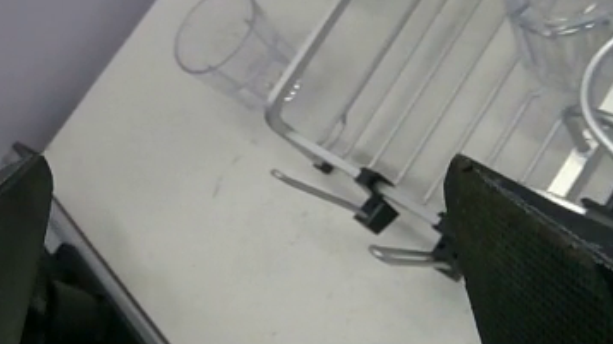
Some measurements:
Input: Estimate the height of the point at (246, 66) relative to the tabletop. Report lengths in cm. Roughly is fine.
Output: It's 5 cm up.
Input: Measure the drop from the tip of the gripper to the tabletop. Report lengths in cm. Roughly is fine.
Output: I'd estimate 31 cm.
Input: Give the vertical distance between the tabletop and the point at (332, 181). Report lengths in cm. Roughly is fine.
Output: Its height is 0 cm.
